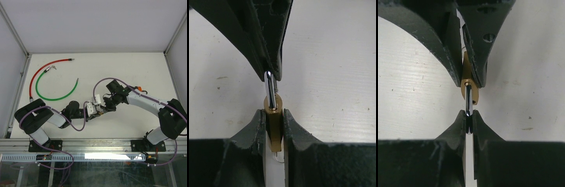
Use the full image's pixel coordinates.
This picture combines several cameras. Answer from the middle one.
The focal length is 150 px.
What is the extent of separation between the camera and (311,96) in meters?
0.191

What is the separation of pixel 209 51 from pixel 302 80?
0.502ft

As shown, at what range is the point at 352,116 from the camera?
177mm

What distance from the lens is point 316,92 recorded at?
0.193 metres

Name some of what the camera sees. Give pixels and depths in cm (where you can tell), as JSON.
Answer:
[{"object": "thin wire ring", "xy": [279, 157]}, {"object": "steel shackle", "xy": [270, 91], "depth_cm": 12.4}]

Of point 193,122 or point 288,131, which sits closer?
point 288,131

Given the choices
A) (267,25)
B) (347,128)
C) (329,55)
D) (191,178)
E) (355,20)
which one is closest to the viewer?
(191,178)

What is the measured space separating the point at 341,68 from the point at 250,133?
163 mm

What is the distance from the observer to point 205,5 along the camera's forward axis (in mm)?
63

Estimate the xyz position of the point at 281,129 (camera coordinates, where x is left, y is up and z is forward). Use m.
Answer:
(0.001, -0.031, 0.132)

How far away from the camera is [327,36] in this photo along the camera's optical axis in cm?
23.0

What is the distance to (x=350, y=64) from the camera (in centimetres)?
20.7

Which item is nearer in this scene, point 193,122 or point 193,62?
point 193,122

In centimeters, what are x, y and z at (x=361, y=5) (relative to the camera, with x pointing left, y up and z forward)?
(-12.8, 14.2, 25.2)

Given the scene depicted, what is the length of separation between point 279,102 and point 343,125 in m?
0.087

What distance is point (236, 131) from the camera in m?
0.179

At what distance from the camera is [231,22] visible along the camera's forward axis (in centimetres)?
7.3
